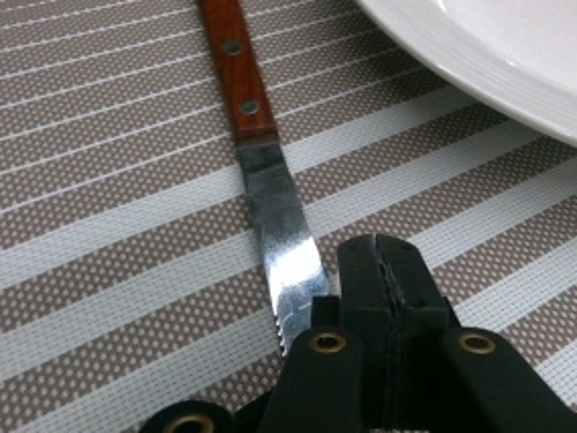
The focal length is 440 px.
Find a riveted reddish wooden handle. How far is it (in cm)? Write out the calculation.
Location: (250, 110)
Edge pixels: (219, 72), (254, 62)
Span in the image = √((254 − 219)² + (72 − 62)²) = 36 px
True span ≈ 1.2 cm
Depth = focal length × true span ÷ span in the image = 440 × 1.2 ÷ 36 = 14.7 cm
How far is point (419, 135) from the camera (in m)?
0.143
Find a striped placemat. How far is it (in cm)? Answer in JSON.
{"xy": [94, 289], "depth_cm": 10.9}
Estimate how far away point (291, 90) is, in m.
0.148
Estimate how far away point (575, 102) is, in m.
0.116
